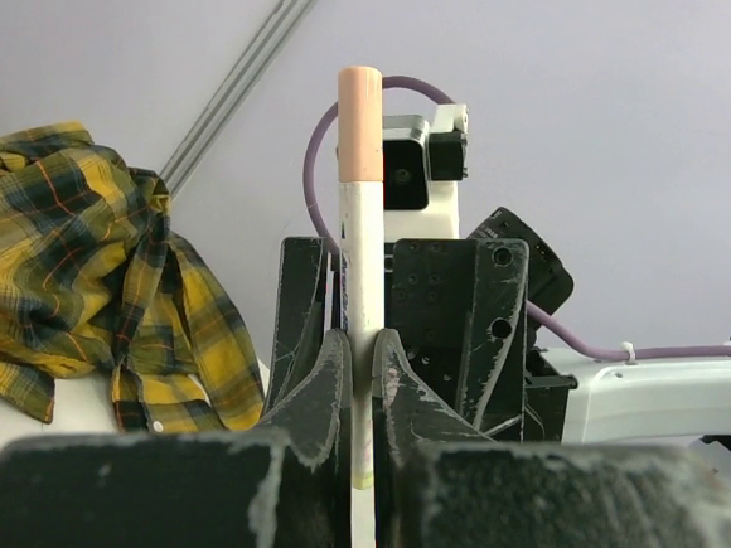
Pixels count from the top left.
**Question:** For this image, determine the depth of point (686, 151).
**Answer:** 0.653 meters.

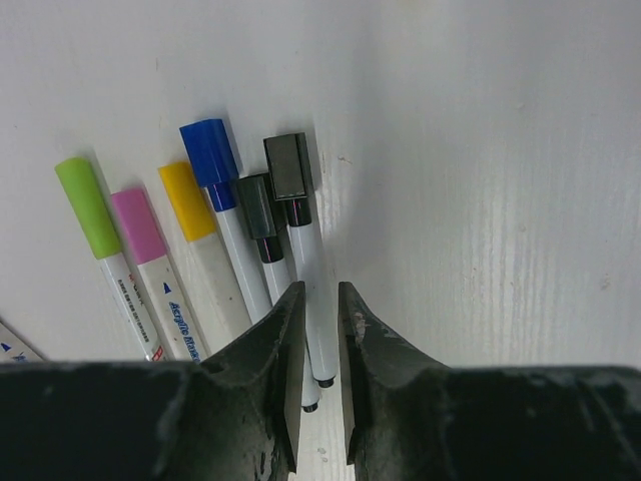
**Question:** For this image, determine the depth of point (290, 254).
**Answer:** 0.158 meters.

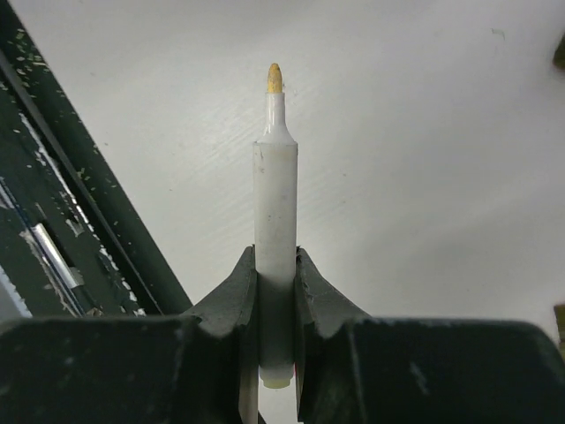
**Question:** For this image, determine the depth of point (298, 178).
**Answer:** 0.269 meters.

